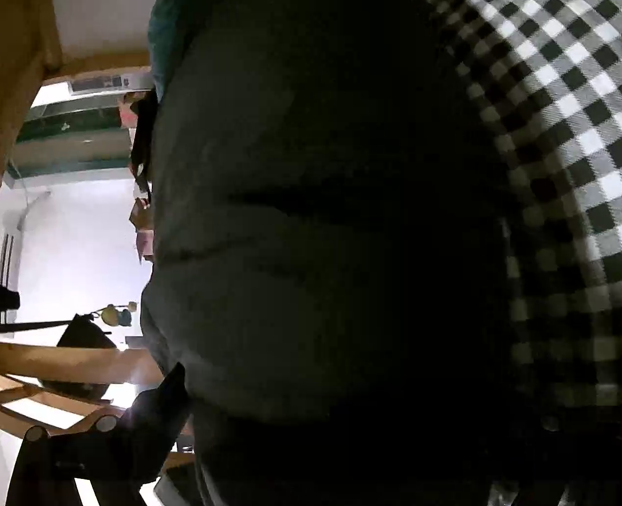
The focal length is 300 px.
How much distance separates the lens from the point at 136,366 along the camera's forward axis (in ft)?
1.98

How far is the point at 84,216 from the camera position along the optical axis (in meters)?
1.72

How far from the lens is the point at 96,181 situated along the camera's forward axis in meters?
1.75

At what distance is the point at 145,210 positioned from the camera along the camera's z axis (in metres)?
1.57

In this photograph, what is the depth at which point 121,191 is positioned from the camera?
5.985 ft

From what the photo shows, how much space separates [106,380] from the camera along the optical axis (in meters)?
0.56

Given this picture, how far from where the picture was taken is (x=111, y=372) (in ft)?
1.87

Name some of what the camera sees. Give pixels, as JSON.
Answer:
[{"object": "teal pillow", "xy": [163, 31]}]
